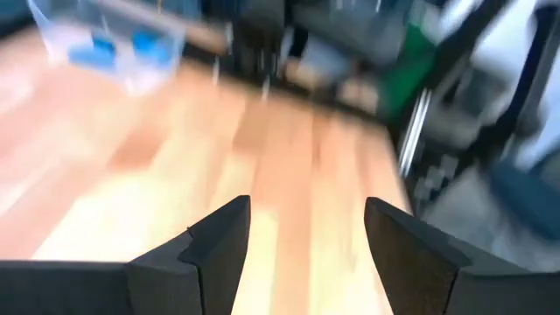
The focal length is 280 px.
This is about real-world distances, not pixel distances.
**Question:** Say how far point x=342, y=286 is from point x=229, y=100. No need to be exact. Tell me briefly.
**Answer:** roughly 0.38 metres

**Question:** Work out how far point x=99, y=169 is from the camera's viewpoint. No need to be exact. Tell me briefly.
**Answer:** Roughly 0.35 metres.

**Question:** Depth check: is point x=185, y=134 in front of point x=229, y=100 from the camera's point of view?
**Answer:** Yes.

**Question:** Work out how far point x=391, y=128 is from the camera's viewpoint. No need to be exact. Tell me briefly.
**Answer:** The depth is 0.66 metres.

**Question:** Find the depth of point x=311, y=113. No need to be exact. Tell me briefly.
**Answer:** Its depth is about 0.61 metres.

